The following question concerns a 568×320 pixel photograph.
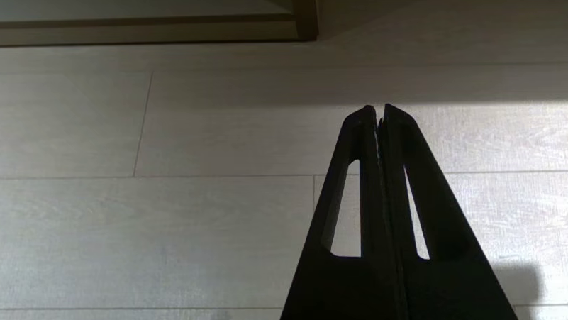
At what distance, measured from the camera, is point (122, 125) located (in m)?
0.80

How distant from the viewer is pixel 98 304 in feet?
2.32

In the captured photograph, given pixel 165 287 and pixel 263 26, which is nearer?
pixel 165 287

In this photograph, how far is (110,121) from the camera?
80.7cm

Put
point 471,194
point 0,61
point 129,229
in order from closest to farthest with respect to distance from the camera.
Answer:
point 471,194
point 129,229
point 0,61

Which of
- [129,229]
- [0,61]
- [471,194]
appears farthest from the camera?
[0,61]

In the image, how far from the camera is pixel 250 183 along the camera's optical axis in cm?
73.5

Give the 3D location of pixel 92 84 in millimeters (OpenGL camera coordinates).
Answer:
(-327, 133, -837)

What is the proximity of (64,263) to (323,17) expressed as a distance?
579mm

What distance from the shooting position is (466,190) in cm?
68.1

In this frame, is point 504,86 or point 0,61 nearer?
point 504,86

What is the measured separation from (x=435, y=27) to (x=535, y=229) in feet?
1.25

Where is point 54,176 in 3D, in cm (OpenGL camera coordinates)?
(-36.3, -2.5, -78.7)

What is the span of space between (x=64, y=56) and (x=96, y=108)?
0.421ft

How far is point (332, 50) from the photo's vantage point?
31.39 inches

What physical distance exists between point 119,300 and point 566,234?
0.66 m

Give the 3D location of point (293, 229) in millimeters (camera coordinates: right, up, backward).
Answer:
(18, -103, -701)

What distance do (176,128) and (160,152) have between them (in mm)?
47

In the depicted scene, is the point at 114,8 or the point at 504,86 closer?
the point at 504,86

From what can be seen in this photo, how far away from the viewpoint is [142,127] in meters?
0.80

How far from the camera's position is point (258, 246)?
700mm

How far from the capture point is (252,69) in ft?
2.65

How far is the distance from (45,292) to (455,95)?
0.70 m
